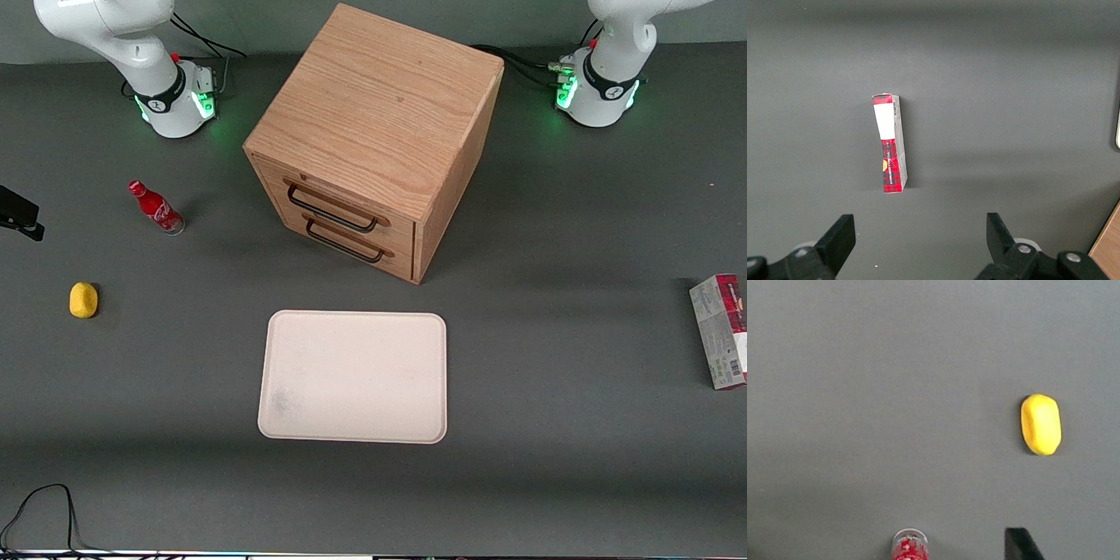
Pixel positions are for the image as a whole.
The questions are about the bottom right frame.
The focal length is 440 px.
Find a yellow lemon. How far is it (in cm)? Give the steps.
Pixel: (1040, 422)
Edges: (1041, 394), (1041, 455)
Apparent size = 455 − 394 = 61 px
Actual size ≈ 8.2 cm
Depth = focal length × actual size / apparent size = 440 × 8.2 / 61 = 59.1 cm
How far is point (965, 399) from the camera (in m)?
0.600
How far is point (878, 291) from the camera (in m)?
0.577
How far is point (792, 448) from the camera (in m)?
0.612
